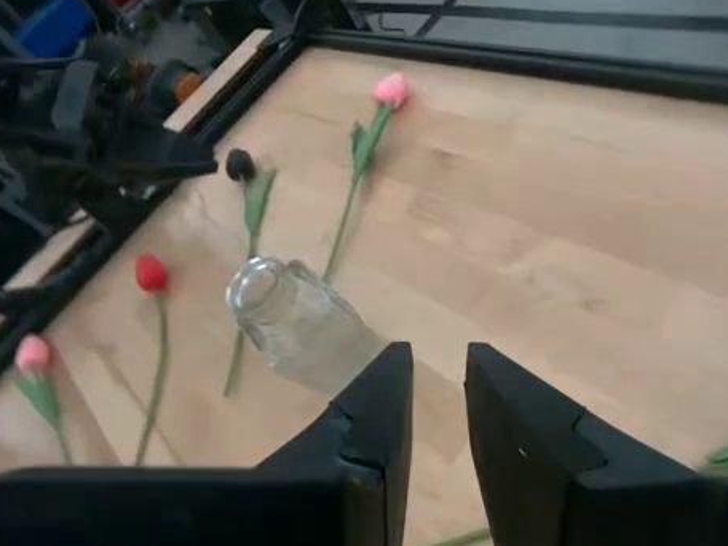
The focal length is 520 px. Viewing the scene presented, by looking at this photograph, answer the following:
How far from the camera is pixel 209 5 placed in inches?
88.30

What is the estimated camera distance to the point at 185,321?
55.9 cm

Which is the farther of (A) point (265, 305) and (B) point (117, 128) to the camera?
(B) point (117, 128)

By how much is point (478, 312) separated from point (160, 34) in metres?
3.909

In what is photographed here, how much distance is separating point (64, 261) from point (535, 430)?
0.778 m

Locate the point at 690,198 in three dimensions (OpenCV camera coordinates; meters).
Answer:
(0.234, -0.053, 0.356)

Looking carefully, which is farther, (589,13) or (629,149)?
(589,13)

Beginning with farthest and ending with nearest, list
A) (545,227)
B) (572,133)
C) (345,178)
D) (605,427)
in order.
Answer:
(345,178) > (572,133) > (545,227) > (605,427)

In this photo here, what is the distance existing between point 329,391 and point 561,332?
0.177 m

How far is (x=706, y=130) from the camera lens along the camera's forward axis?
37.8cm

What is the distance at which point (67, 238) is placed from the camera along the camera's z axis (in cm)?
77.9

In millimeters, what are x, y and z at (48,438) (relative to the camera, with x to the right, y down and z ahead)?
(-333, 175, 564)

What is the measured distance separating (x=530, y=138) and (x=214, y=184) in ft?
1.345

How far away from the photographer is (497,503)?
3.29 inches

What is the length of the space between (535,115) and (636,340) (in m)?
0.243

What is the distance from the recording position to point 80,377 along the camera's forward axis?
0.594 m

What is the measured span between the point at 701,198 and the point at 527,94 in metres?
0.204

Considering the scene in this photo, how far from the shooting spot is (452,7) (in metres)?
2.238

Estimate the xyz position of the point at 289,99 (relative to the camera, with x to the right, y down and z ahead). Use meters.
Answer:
(-0.100, -0.236, 0.711)

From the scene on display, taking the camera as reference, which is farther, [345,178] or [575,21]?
[575,21]

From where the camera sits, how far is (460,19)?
2.169 metres

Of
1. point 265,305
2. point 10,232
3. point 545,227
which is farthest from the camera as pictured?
point 10,232

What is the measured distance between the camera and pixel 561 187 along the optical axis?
1.365 ft
